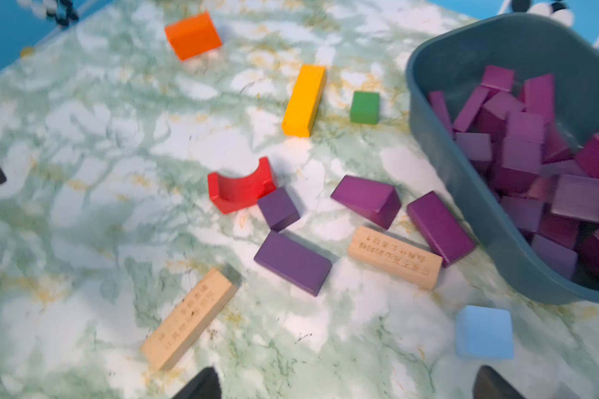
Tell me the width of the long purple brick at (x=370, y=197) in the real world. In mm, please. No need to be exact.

33 mm

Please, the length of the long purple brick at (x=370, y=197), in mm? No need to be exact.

60 mm

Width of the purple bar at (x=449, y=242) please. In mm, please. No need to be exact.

32 mm

